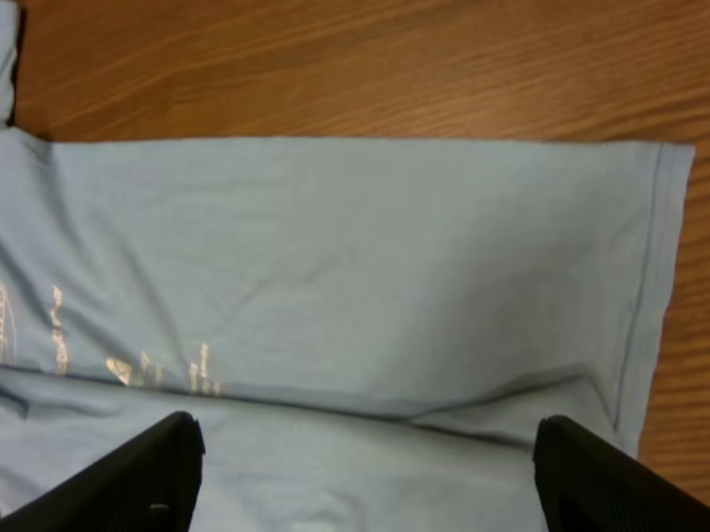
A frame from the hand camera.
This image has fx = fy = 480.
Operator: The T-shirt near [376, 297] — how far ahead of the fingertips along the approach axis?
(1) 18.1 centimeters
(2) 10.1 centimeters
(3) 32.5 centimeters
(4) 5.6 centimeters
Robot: 1
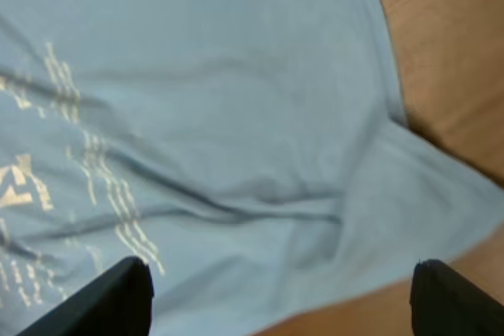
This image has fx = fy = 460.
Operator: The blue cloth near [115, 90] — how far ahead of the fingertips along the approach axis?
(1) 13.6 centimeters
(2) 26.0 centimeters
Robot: 2
